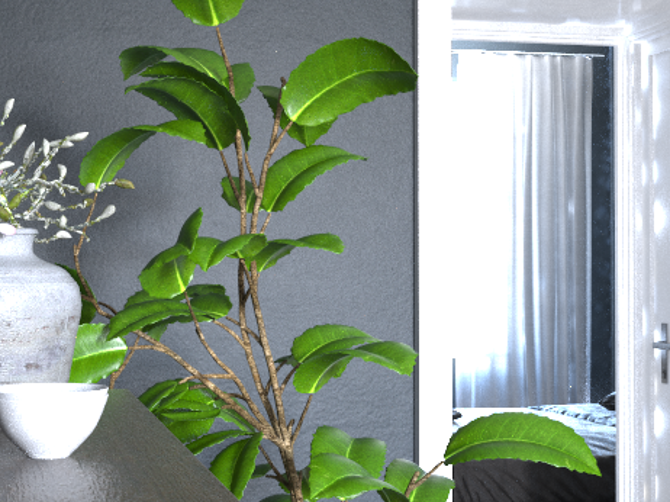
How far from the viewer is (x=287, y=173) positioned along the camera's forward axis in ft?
7.58

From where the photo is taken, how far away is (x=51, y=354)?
4.86 feet

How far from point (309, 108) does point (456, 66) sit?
254 inches

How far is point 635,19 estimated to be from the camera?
4523mm

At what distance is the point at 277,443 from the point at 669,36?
107 inches

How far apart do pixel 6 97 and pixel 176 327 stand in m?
0.73

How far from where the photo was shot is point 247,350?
234 cm

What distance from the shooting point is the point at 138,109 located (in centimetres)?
333

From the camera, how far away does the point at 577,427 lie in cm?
621

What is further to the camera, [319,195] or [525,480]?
[525,480]

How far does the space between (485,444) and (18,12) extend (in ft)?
5.80

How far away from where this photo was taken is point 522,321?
27.7 ft

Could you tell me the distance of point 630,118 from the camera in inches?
184

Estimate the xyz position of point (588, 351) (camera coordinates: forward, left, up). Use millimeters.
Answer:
(8572, -1666, -665)

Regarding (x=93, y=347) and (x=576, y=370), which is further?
(x=576, y=370)

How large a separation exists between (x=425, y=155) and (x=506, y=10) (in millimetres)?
1085

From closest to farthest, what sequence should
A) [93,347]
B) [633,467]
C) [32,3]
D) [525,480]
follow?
1. [93,347]
2. [32,3]
3. [633,467]
4. [525,480]

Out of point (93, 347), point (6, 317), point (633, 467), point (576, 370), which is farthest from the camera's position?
point (576, 370)

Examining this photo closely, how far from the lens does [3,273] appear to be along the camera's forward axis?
145 cm

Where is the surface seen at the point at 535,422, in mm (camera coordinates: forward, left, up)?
(2241, -346, -297)

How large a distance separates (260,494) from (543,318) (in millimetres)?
5331

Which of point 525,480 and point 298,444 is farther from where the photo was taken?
point 525,480

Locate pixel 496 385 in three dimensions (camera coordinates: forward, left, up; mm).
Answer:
(8360, -1040, -866)
